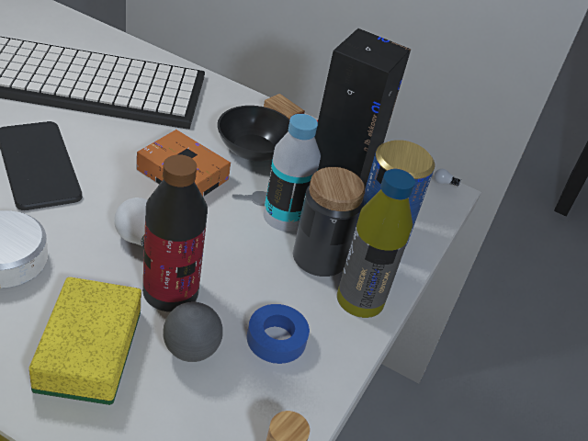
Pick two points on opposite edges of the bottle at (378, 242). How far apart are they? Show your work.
Real size ≈ 5.1 cm
Endpoints: (353, 234), (403, 251)
Size in the image = sqrt((403 - 353)^2 + (251 - 234)^2) = 53 px
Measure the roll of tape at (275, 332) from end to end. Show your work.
Real size ≈ 5.9 cm
Endpoints: (248, 326), (306, 340)
Size in the image = sqrt((306 - 248)^2 + (340 - 326)^2) = 60 px
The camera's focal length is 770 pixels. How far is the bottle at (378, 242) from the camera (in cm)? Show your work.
Depth = focal length * real size / size in the image = 770 * 5.1 / 53 = 74.1 cm
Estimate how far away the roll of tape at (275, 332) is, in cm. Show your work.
Depth = focal length * real size / size in the image = 770 * 5.9 / 60 = 75.7 cm
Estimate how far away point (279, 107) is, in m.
1.038
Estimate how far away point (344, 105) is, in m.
0.865
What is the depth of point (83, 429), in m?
0.666
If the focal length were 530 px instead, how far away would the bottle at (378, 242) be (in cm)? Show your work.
Depth = focal length * real size / size in the image = 530 * 5.1 / 53 = 51.0 cm
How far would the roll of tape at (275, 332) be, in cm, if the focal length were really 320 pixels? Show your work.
Depth = focal length * real size / size in the image = 320 * 5.9 / 60 = 31.5 cm
